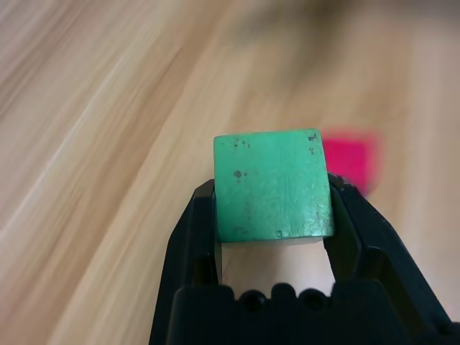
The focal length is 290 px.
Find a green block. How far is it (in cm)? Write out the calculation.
Pixel: (273, 184)
Edges: (215, 190), (328, 182)
Span in the image = sqrt((328 - 215)^2 + (190 - 182)^2) = 113 px
Actual span ≈ 4.0 cm
Depth = focal length * actual span / span in the image = 290 * 4.0 / 113 = 10.3 cm
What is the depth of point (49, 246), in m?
0.22
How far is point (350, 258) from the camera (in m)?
0.09
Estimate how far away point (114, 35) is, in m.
0.33
